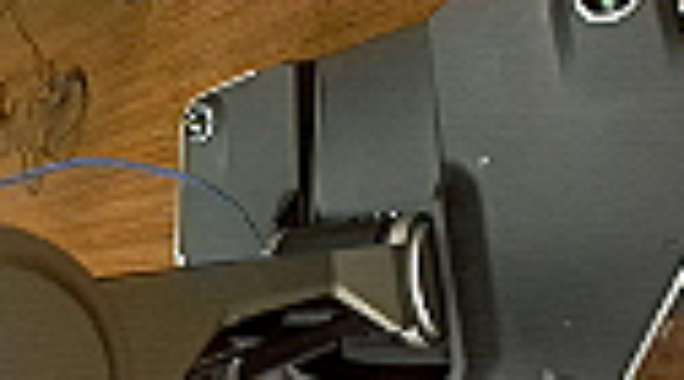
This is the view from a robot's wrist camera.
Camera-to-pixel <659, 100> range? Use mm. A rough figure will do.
423
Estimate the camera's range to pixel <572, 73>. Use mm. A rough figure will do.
461
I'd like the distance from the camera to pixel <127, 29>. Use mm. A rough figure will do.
1072
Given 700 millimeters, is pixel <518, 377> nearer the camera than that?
yep
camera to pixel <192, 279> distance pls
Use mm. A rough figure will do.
246
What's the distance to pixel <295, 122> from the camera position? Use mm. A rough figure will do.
641
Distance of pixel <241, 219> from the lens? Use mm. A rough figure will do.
657
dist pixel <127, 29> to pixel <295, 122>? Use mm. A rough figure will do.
660
